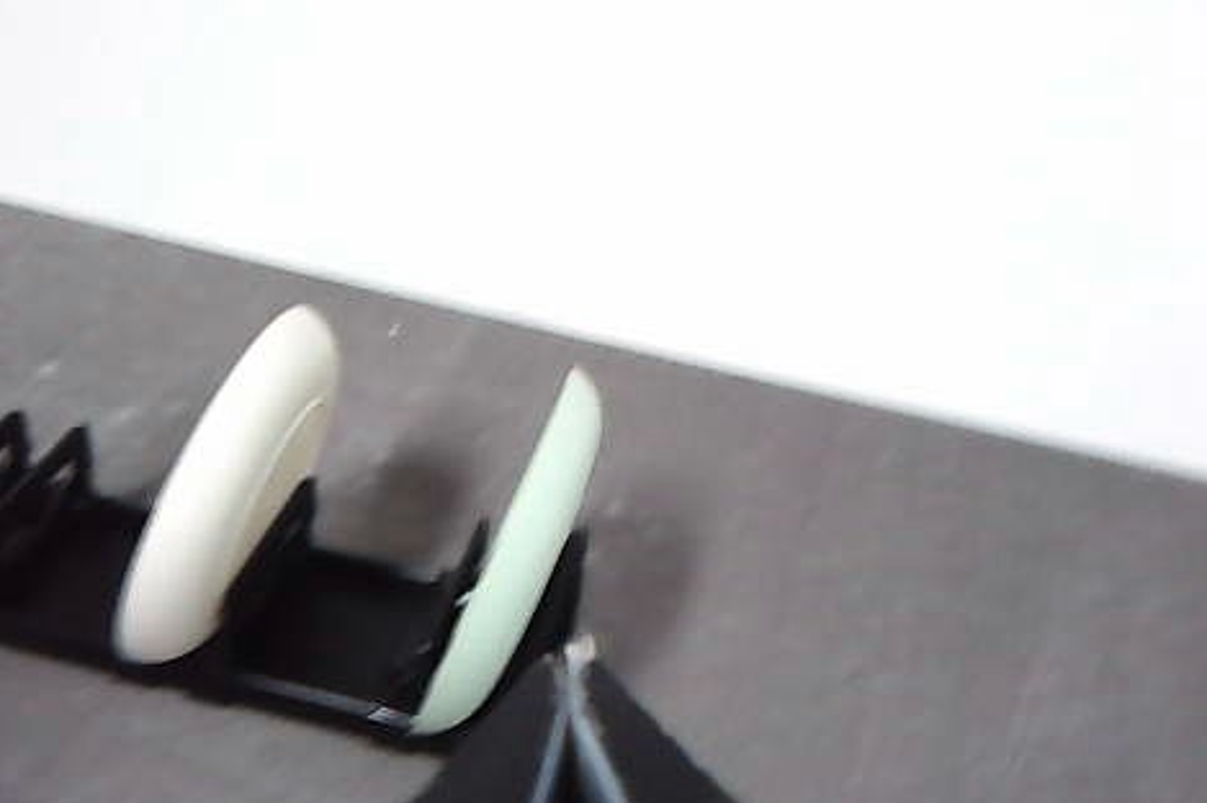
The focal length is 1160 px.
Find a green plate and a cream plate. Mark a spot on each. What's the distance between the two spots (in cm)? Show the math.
Green plate: pixel (515, 549), depth ≈ 49.4 cm
Cream plate: pixel (232, 479), depth ≈ 51.8 cm
Difference across the image ≈ 13.1 cm
Depth difference = 51.8 - 49.4 = 2.4 cm
Distance = sqrt(difference across the image^2 + depth difference^2) = sqrt(13.1^2 + 2.4^2) = 13.3 cm
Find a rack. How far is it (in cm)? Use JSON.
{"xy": [39, 534], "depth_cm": 66.8}
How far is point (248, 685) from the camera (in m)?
0.610
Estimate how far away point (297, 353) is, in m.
0.546
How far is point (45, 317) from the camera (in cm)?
86.7
